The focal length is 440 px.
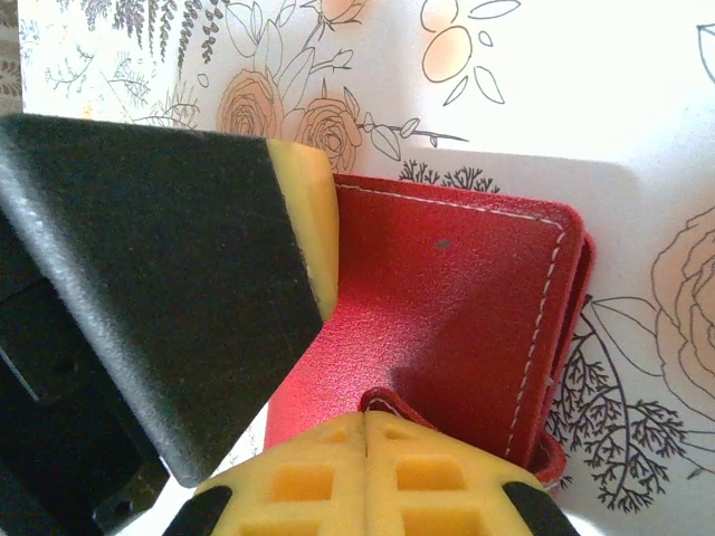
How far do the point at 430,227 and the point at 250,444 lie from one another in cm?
12.3

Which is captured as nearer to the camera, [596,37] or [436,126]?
[596,37]

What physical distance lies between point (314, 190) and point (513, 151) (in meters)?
0.041

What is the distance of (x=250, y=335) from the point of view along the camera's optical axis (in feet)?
0.238

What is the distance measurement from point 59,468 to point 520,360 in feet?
0.245

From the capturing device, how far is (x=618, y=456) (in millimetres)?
80

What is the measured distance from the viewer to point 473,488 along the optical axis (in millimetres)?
63

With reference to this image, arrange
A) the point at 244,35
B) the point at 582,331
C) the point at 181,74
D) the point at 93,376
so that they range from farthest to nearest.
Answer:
the point at 181,74
the point at 244,35
the point at 582,331
the point at 93,376

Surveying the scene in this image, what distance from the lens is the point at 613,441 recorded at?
0.080 metres

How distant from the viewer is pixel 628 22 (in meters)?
0.072

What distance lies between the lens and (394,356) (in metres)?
0.095

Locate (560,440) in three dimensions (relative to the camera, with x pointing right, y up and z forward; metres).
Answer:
(0.040, -0.035, 0.087)

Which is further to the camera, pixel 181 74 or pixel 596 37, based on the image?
pixel 181 74

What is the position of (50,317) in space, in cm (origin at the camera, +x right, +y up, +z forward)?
(-4.0, -0.7, 5.6)

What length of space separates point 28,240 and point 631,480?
102 millimetres

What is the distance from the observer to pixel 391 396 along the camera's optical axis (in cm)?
9.3

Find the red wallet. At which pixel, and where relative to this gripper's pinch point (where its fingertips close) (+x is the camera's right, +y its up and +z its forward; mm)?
(447, 290), offset (16, 31, -8)

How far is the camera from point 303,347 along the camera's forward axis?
8.1 cm
